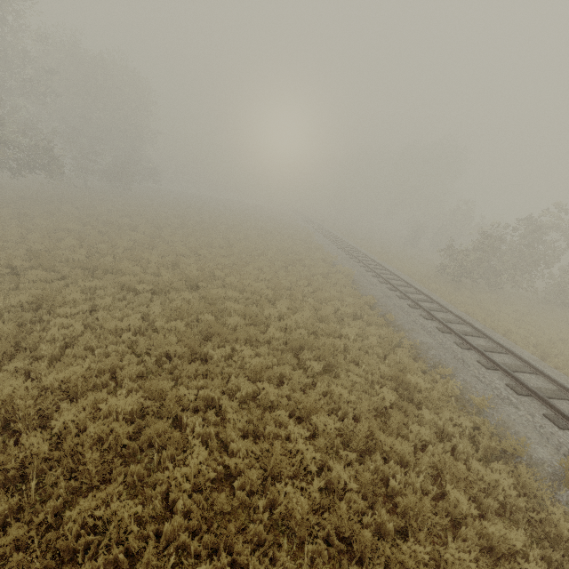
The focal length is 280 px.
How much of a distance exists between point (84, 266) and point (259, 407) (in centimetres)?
1029

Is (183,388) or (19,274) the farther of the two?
(19,274)

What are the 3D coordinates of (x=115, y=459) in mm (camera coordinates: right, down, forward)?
(-2809, 2898, 4719)

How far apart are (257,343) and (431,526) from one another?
19.6 ft

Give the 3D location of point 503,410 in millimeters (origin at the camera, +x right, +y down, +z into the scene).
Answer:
(5964, 3423, 7742)

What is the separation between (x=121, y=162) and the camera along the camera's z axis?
112ft

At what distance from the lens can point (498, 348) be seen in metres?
11.1

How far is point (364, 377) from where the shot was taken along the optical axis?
865 cm

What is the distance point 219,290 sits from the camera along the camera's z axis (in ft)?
39.1

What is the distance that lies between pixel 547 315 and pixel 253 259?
61.6ft

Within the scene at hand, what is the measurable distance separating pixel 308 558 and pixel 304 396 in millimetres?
2882

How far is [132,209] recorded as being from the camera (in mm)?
28750

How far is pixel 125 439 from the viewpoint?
4996 mm

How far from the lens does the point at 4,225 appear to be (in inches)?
623

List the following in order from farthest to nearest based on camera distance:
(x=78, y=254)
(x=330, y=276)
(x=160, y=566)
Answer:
(x=330, y=276) → (x=78, y=254) → (x=160, y=566)

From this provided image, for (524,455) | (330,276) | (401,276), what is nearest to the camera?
(524,455)

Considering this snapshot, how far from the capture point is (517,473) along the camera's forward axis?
578 centimetres

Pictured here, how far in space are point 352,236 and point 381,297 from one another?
26.1m

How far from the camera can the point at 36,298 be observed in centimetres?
877

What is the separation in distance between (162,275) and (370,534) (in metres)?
11.8

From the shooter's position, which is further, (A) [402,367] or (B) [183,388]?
(A) [402,367]

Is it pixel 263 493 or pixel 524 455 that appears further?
pixel 524 455

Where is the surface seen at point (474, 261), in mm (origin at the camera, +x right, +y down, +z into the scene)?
(14126, -1687, 21172)
